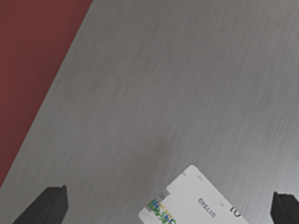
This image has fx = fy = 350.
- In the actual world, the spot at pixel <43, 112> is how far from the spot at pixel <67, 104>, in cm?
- 2.0 centimeters.
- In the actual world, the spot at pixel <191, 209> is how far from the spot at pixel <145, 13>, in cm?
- 16.3 centimeters.
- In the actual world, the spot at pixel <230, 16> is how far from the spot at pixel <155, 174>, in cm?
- 13.8 centimeters.
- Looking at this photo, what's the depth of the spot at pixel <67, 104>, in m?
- 0.285 meters.
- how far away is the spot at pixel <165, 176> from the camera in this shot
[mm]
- 253 millimeters.
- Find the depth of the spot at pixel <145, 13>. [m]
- 0.295 meters.
